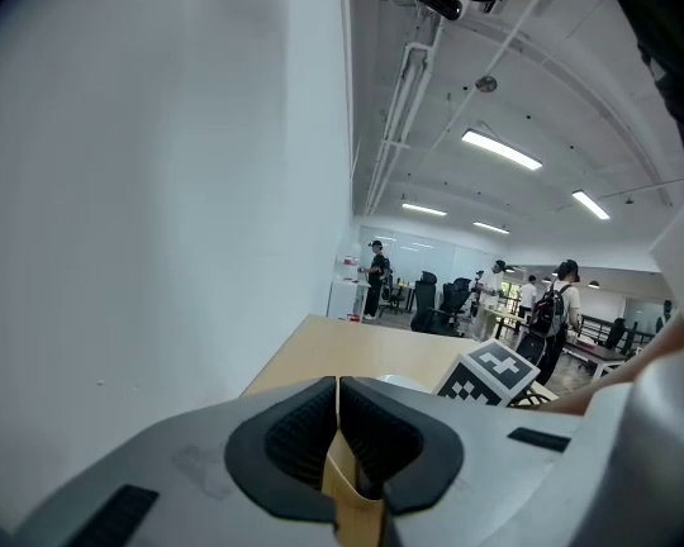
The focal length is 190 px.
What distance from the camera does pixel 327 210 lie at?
3.552 feet

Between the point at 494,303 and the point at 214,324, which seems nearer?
the point at 214,324

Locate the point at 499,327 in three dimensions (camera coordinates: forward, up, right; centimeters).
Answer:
(257.0, -84.2, 258.2)

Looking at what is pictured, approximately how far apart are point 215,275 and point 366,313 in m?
3.508

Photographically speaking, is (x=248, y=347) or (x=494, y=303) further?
(x=494, y=303)

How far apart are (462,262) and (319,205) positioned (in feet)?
14.947

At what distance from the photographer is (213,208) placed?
0.714ft

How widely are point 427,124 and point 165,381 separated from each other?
365.6cm

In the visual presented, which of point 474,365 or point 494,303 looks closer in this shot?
point 474,365

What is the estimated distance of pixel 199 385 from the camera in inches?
8.44

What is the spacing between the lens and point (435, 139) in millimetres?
2721

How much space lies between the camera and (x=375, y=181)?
3.135 m

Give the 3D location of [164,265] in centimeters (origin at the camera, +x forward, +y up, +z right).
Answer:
(15.4, 1.1, -18.5)

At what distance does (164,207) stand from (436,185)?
507.8 centimetres

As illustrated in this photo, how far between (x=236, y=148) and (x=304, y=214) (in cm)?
42.1

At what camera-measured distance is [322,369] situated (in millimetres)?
508

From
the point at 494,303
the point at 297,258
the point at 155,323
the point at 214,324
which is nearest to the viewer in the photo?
the point at 155,323

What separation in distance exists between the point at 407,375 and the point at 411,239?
13.500 ft

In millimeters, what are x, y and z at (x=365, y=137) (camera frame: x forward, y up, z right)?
(2920, 2340, 418)

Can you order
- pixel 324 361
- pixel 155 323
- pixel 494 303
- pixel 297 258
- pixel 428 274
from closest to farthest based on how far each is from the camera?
pixel 155 323 → pixel 324 361 → pixel 297 258 → pixel 428 274 → pixel 494 303

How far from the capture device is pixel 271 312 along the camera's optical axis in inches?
19.23

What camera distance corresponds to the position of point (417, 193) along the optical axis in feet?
13.683

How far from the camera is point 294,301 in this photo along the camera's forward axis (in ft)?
2.302
